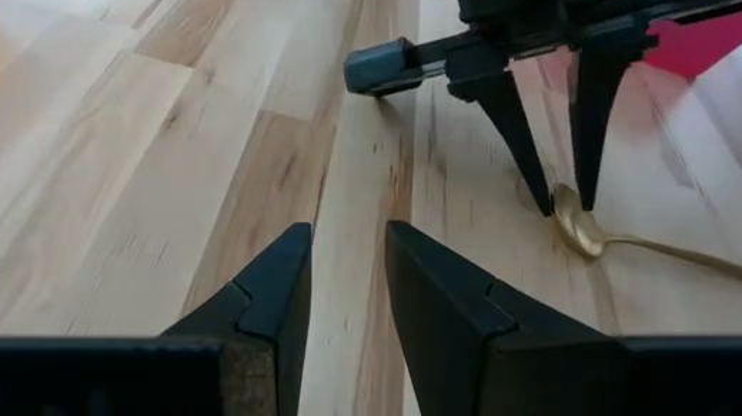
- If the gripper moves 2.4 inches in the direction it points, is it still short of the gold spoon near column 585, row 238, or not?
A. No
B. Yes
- B
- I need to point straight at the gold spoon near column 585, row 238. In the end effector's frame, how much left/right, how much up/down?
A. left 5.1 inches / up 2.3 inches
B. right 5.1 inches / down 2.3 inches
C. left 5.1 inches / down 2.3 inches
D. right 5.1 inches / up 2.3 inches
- B
